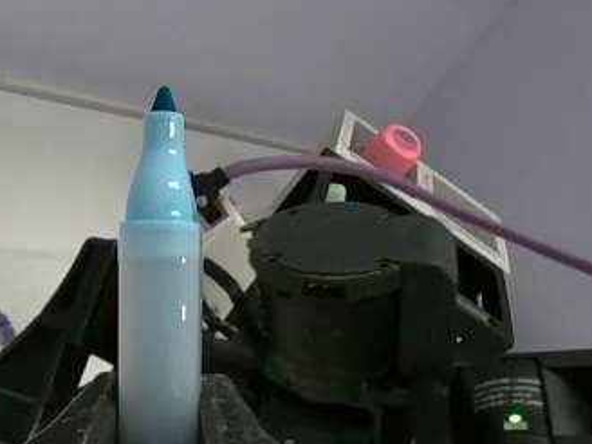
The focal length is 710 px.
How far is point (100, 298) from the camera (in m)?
0.30
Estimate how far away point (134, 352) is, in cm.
11.9
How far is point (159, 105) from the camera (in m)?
0.13
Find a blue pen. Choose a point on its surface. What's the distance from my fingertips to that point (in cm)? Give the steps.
Where the fingertips would meet: pixel (163, 386), depth: about 14.9 cm
Blue pen: pixel (159, 237), depth: about 11.8 cm
Ahead = object depth - fingertip depth = 11.8 - 14.9 = -3.1 cm
Right of the fingertips: about 0.1 cm
Down from the fingertips: about -2.8 cm
Straight-line distance = sqrt(ahead^2 + right^2 + down^2) = sqrt((-3.1)^2 + 0.1^2 + (-2.8)^2) = 4.2 cm
